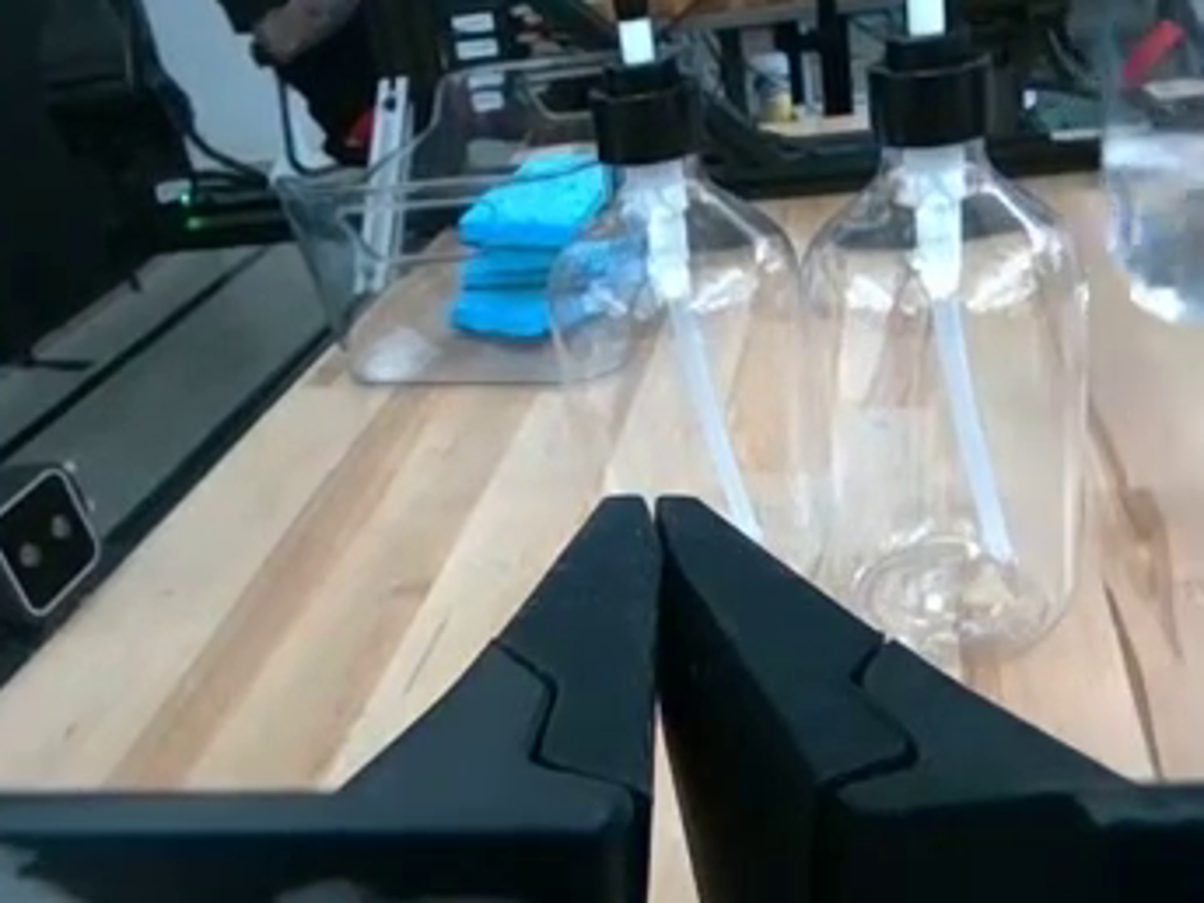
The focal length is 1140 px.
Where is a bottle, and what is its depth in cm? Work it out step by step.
Position in the image: (939, 264)
Edge pixels: (812, 329), (1084, 319)
Span in pixels = √((1084 − 812)² + (329 − 319)²) = 272 px
True span ≈ 6.9 cm
Depth = focal length × true span / span in pixels = 1140 × 6.9 / 272 = 28.9 cm
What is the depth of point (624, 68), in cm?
29.8
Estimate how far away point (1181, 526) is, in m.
0.357
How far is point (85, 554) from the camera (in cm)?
44.7
